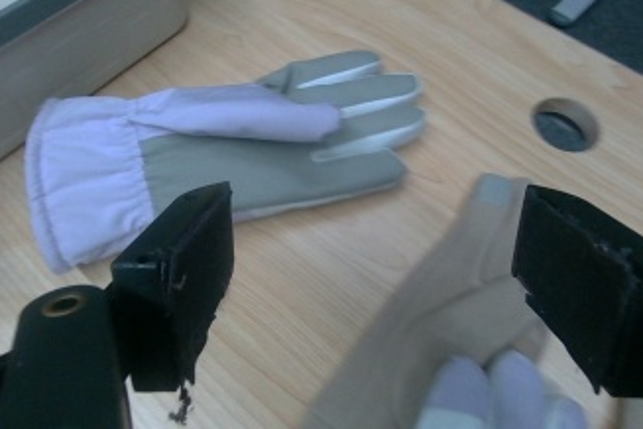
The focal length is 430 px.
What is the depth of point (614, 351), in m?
0.069
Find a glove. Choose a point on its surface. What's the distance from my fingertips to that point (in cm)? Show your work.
Where the fingertips would meet: pixel (365, 217), depth ≈ 11.2 cm
Glove: pixel (293, 134), depth ≈ 24.9 cm
Forward = object depth − fingertip depth = 24.9 − 11.2 = 13.7 cm
Right of the fingertips ≈ -3.1 cm
Down from the fingertips ≈ -4.0 cm
Distance = √(forward² + right² + down²) = √(13.7² + (-3.1)² + (-4.0)²) = 14.6 cm
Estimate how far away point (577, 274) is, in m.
0.077
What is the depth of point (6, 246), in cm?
26.3
